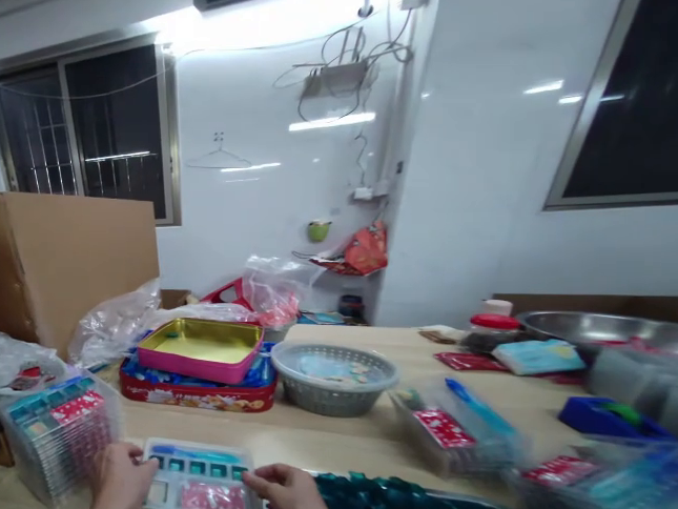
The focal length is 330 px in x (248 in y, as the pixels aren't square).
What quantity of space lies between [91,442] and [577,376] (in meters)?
1.22

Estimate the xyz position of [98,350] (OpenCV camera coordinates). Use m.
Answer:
(-0.499, 0.284, 0.610)

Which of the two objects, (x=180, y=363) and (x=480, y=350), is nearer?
(x=180, y=363)

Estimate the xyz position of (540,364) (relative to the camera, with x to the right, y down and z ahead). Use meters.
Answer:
(0.448, 0.371, 1.138)

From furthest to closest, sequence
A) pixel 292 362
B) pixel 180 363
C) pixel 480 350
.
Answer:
1. pixel 480 350
2. pixel 292 362
3. pixel 180 363

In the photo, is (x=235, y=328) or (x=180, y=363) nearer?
(x=180, y=363)

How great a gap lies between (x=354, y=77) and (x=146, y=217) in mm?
1434

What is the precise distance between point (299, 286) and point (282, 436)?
597mm

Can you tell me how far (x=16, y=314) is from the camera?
479 millimetres

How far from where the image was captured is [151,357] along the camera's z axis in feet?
1.99

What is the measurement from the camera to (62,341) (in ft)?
1.84

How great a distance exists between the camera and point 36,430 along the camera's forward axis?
0.26 metres

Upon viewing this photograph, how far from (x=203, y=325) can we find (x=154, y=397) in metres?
0.31

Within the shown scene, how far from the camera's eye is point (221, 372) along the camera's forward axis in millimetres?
609

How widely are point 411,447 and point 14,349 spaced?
2.382 feet

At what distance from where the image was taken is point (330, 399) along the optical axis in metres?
0.67

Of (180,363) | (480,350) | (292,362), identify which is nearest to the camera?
(180,363)

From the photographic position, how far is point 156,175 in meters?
2.12

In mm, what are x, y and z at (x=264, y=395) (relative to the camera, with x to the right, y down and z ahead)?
(-114, 372, 662)

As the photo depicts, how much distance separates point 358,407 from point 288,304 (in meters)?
0.40

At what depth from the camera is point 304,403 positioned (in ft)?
2.29

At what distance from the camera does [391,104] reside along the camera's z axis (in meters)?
2.04

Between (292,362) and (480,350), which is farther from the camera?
(480,350)
